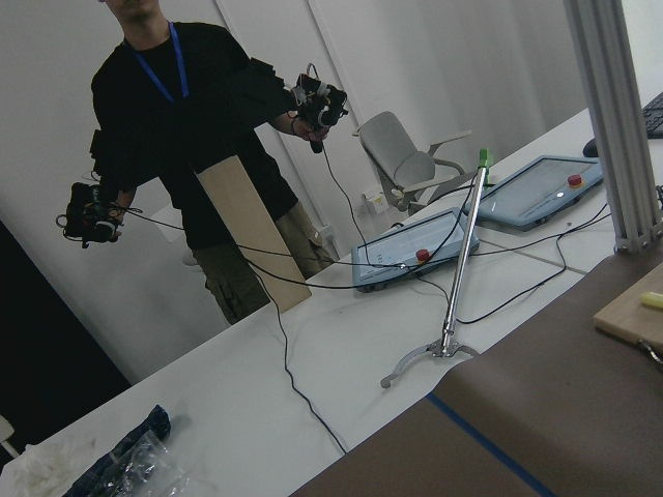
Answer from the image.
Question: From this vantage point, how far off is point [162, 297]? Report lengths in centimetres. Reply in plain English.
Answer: From where the picture was taken, point [162, 297] is about 230.3 cm away.

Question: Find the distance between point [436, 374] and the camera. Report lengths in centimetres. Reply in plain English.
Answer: From where the picture was taken, point [436, 374] is about 78.8 cm away.

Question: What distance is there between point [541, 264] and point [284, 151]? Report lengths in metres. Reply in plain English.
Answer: The distance separating point [541, 264] and point [284, 151] is roughly 1.715 m.

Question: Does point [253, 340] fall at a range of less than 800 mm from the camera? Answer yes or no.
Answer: No.

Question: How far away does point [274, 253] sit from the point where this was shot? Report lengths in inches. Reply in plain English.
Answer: In camera coordinates, point [274, 253] has a depth of 44.0 in.

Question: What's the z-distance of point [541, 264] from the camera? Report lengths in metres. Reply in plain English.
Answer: Point [541, 264] sits 0.925 m from the camera.

